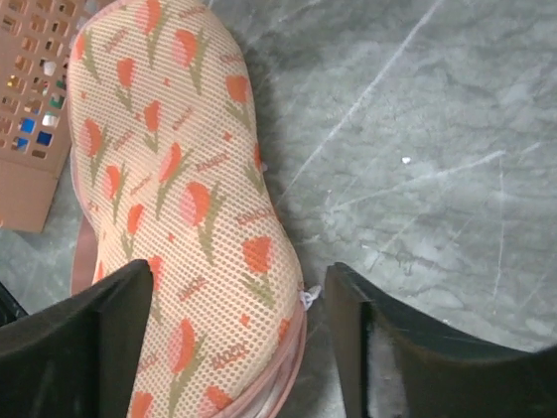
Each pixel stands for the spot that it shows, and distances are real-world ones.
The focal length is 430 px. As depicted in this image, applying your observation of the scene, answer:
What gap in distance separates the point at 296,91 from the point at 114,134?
146mm

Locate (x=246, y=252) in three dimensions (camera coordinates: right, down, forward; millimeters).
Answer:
(-18, 24, 234)

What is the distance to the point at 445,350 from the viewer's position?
71 millimetres

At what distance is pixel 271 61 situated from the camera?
310mm

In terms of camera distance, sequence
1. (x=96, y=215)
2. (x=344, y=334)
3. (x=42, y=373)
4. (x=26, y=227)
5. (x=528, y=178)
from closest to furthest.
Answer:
(x=42, y=373) → (x=344, y=334) → (x=528, y=178) → (x=96, y=215) → (x=26, y=227)

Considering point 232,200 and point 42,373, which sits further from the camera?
point 232,200

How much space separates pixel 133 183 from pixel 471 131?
0.218 meters

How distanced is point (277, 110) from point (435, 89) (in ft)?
0.344

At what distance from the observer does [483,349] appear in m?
0.071

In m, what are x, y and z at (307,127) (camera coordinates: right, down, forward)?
(0.018, -0.053, 0.281)

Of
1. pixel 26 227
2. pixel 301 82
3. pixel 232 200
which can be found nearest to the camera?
pixel 232 200

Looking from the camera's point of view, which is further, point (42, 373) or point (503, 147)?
point (503, 147)

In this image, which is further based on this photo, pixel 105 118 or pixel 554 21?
pixel 105 118

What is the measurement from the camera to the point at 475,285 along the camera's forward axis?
208mm

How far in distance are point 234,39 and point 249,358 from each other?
21.7 cm

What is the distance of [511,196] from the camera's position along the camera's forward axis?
207 mm

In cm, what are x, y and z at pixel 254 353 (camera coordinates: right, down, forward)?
(-1.2, 7.3, 21.5)

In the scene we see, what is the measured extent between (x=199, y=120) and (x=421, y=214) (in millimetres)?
150

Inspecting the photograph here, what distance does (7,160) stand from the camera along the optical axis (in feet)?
1.348

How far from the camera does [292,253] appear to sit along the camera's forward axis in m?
0.240

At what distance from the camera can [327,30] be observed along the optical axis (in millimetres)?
287

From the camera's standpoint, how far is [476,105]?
22.4 cm

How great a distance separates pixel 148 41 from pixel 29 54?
17.2 cm
